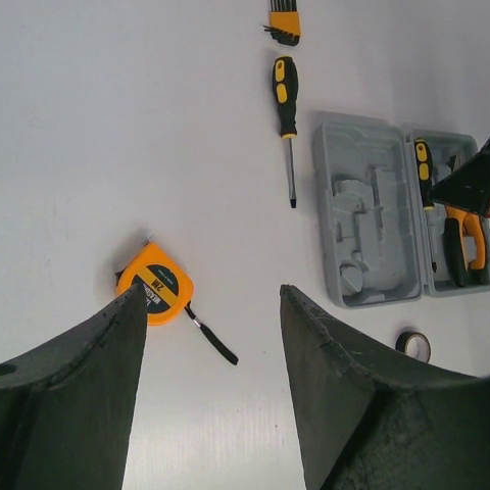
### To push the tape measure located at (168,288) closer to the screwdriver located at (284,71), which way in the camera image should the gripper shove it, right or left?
right

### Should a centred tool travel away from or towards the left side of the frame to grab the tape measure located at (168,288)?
towards

